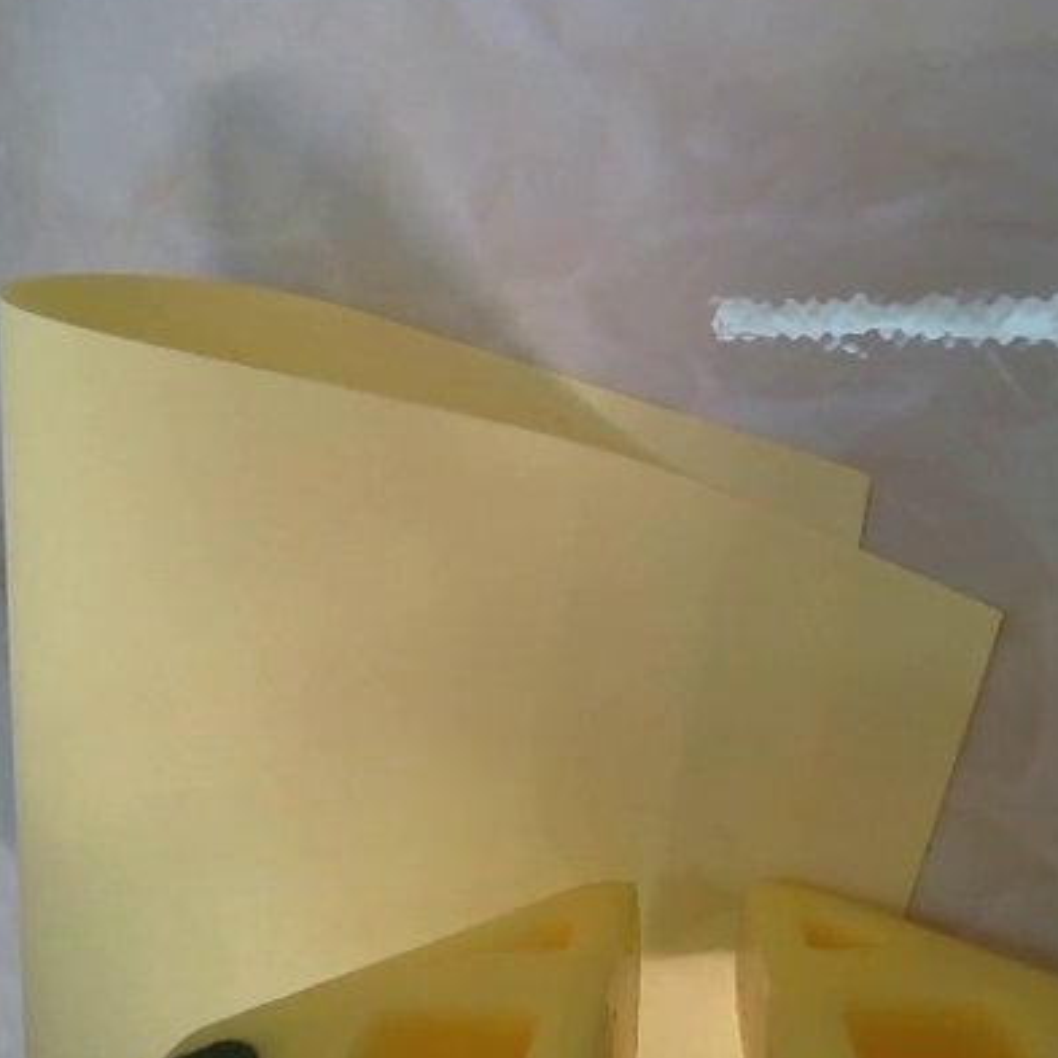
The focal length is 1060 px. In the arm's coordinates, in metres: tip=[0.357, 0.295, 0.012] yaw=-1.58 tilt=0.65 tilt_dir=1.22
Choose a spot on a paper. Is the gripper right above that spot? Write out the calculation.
Paper: pixel (413, 633)
Where the gripper would land: (694, 931)
Gap right in the image ≈ -0.023 m
Gap up in the image ≈ 0.025 m
Image right, in the arm's axes = (cos(yaw), sin(yaw)) = (cos(-1.58), sin(-1.58)) = (-0.009, -1.000)
Image up, in the arm's axes = (-sin(yaw), cos(yaw)) = (1.000, -0.009)
Move = gap right · image right + gap up · image up = -0.023 · (-0.009, -1.000) + 0.025 · (1.000, -0.009) = (0.025, 0.023) m
Target = tip + move = (0.357, 0.295) + (0.025, 0.023) = (0.382, 0.318) m
Length of the move = √(0.025² + 0.023²) = 0.034 m
Lined up (within 0.02 m)? 0.034 ≥ 0.02, so no
